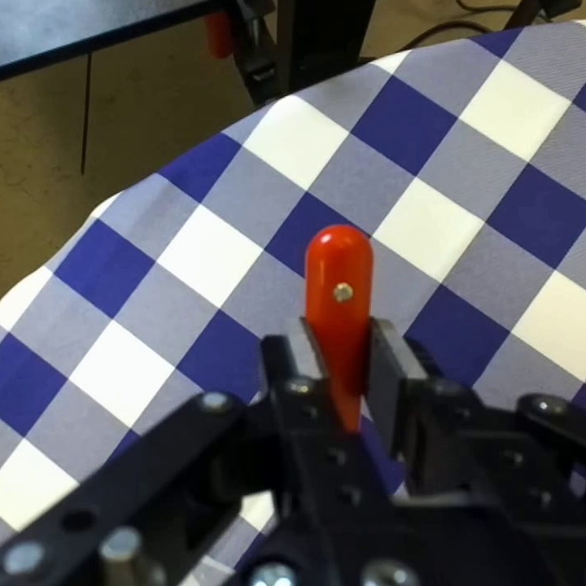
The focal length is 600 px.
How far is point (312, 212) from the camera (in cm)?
33.1
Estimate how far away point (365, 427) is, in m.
0.319
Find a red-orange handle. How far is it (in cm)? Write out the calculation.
Pixel: (339, 255)
Edges: (311, 328), (368, 328)
Size in the image = 368 - 311 = 57 px
True size: about 1.6 cm
Depth = focal length * true size / size in the image = 600 * 1.6 / 57 = 16.8 cm
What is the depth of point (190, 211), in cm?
33.7
